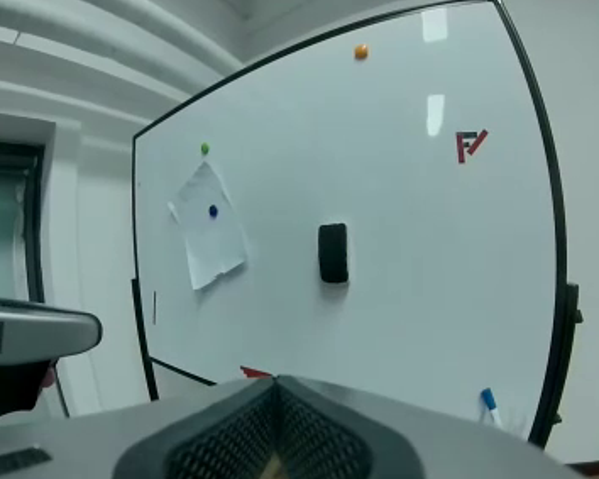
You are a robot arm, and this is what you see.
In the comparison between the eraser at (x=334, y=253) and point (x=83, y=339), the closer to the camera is point (x=83, y=339).
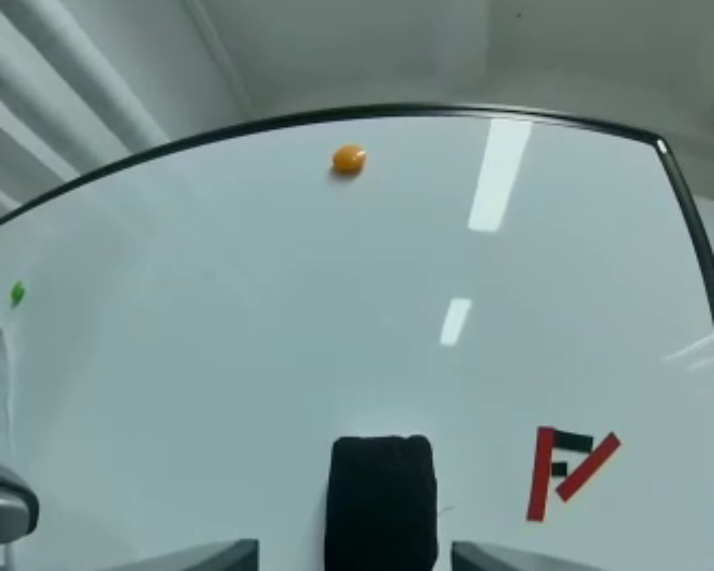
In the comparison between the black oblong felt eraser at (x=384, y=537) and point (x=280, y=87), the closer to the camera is the black oblong felt eraser at (x=384, y=537).
